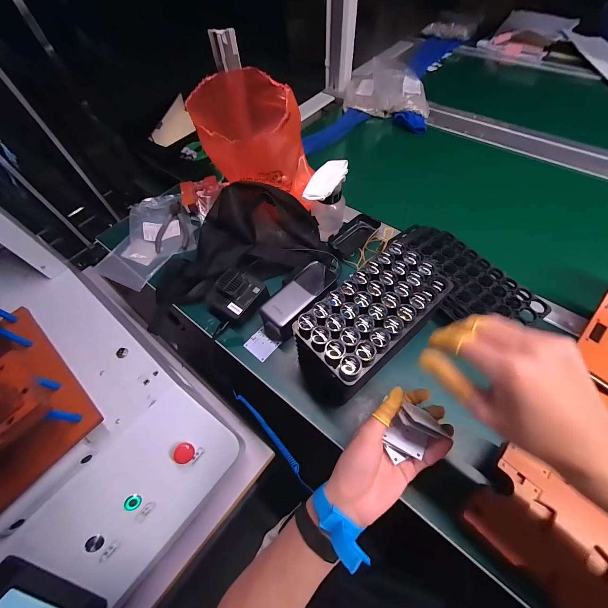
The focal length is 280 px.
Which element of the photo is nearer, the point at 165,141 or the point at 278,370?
the point at 278,370

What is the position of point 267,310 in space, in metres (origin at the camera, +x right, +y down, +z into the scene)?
(-0.055, 0.010, 0.413)

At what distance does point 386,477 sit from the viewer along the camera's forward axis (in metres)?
0.296

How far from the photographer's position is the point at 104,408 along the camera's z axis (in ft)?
1.324

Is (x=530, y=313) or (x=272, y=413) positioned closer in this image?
(x=530, y=313)

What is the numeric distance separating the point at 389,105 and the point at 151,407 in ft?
2.884

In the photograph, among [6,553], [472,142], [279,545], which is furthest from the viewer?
[472,142]

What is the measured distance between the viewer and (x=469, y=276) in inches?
16.65

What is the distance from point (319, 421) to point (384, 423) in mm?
130

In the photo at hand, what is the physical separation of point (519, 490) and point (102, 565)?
0.537 meters

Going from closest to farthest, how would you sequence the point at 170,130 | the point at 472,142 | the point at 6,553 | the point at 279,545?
1. the point at 279,545
2. the point at 6,553
3. the point at 472,142
4. the point at 170,130

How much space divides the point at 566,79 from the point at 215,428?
4.554ft

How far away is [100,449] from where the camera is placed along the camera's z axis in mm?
381

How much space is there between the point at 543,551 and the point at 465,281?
0.320 metres

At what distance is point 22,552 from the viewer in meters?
0.337

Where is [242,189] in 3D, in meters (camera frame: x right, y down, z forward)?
(-0.102, -0.192, 0.460)

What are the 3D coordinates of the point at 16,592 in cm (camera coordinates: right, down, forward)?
(-34.1, 34.3, 32.7)

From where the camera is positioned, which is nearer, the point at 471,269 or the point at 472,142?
the point at 471,269

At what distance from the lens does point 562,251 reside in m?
0.554

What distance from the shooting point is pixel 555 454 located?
189 mm

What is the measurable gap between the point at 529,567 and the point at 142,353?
56.5 cm

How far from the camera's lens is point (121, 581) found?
1.262 feet

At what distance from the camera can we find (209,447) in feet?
1.470
